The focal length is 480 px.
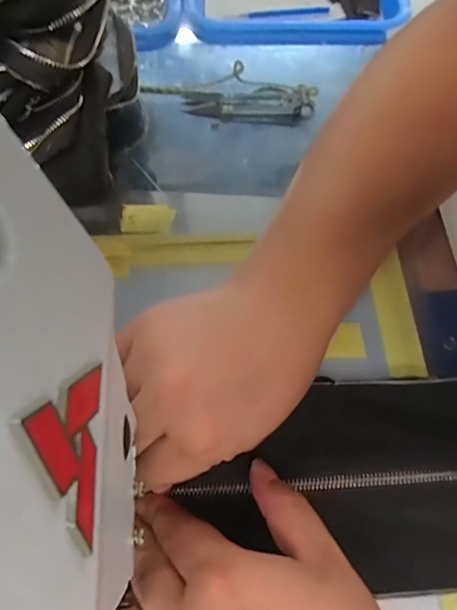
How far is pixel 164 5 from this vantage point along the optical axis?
490mm

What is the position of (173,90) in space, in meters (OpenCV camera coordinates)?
(-0.048, -0.190, 0.425)

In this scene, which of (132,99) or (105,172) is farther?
(132,99)

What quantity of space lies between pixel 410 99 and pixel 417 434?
0.688 feet

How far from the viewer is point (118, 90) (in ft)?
1.24

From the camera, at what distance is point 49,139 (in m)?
0.34

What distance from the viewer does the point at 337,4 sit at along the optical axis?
51.4 cm

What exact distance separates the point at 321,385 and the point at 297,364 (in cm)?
6.5

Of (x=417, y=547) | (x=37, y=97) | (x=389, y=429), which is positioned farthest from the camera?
(x=37, y=97)

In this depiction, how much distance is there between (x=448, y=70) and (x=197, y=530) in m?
0.30

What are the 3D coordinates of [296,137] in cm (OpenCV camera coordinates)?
(5.8, -14.4, 41.2)

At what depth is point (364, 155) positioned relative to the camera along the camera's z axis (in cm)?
30.0

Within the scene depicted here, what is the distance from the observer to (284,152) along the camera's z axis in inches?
16.09

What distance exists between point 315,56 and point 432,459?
363mm

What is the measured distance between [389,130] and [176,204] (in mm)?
159

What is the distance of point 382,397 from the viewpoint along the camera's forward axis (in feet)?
0.99

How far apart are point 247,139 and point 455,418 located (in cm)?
27.0

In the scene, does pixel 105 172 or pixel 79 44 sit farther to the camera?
pixel 105 172

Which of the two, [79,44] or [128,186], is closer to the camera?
[79,44]

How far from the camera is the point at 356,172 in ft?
0.97

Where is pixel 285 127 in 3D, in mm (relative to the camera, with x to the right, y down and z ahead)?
(49, -152, 413)

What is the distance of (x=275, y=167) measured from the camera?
40.3 centimetres

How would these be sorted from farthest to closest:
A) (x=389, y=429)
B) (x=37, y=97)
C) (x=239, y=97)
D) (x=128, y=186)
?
(x=239, y=97) → (x=128, y=186) → (x=37, y=97) → (x=389, y=429)
